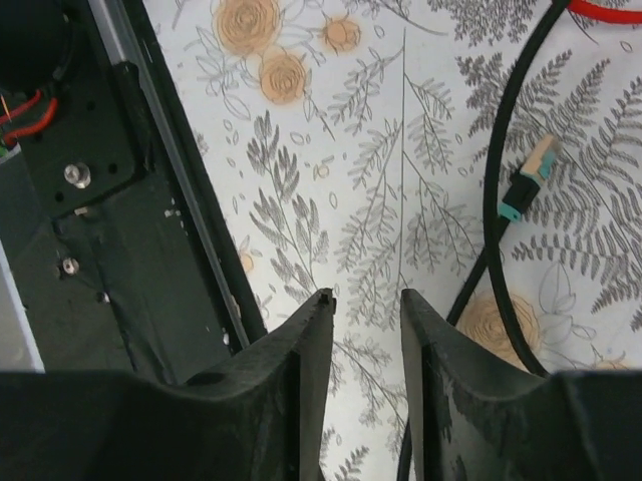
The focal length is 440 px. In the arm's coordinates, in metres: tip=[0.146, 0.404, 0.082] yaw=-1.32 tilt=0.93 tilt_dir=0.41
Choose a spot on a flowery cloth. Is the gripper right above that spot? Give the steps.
Flowery cloth: at (338, 90)
Where the gripper would land: (398, 286)
Error right in the image ≈ -0.030 m
Error up in the image ≈ 0.104 m
Image right, in the arm's axes = (cos(yaw), sin(yaw)) = (cos(-1.32), sin(-1.32)) = (0.248, -0.969)
Image up, in the arm's axes = (-sin(yaw), cos(yaw)) = (0.969, 0.248)
Move = error right · image right + error up · image up = -0.030 · (0.248, -0.969) + 0.104 · (0.969, 0.248) = (0.093, 0.055) m
Goal = tip + move = (0.146, 0.404) + (0.093, 0.055) = (0.239, 0.459) m
Length of the move = √(0.093² + 0.055²) = 0.108 m
Lined up (within 0.02 m)? 0.108 ≥ 0.02, so no
